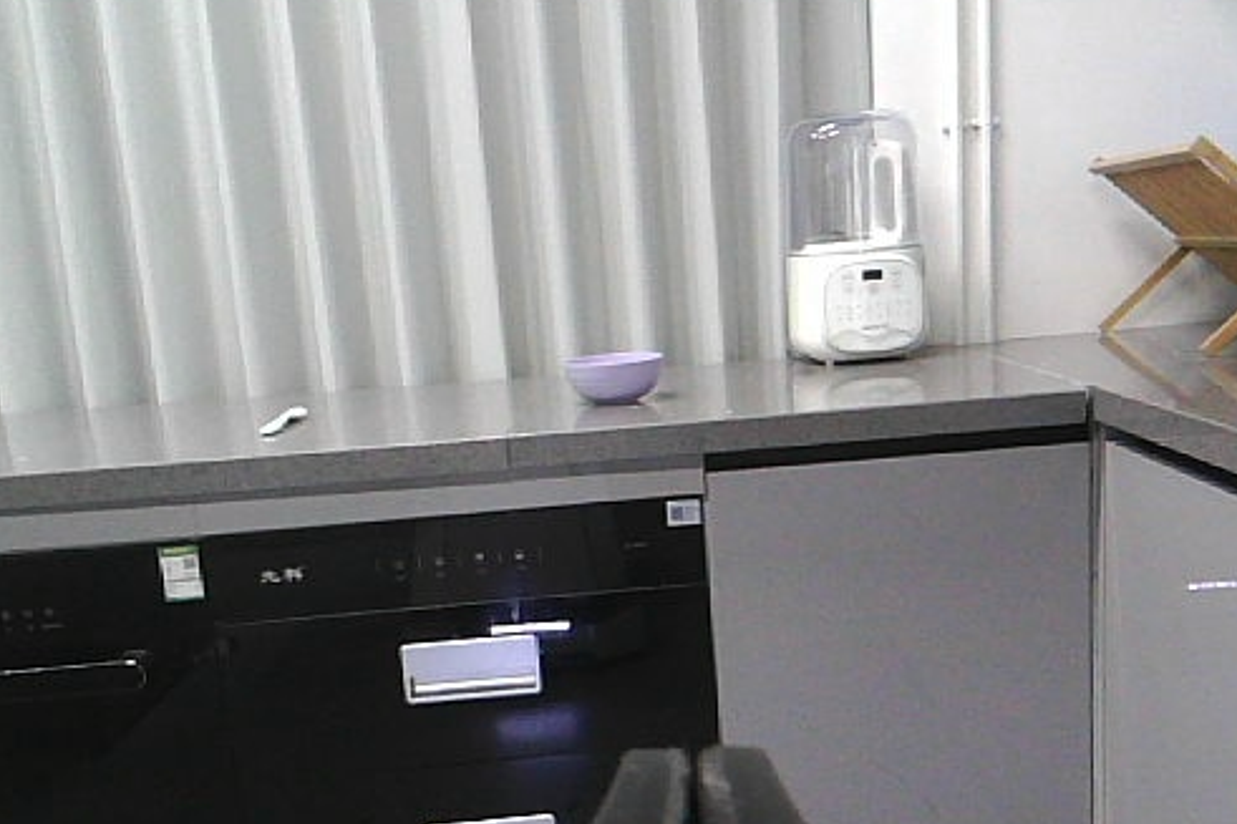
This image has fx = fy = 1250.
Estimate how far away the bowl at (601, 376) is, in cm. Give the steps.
Actual span ~ 11.4 cm
Endpoints: (568, 376), (656, 376)
Span in pixels = 656 - 568 = 88 px
Depth = focal length * actual span / span in pixels = 1250 * 11.4 / 88 = 161.9 cm
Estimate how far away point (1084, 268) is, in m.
2.06
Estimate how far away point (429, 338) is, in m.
2.06
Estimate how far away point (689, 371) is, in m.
1.95
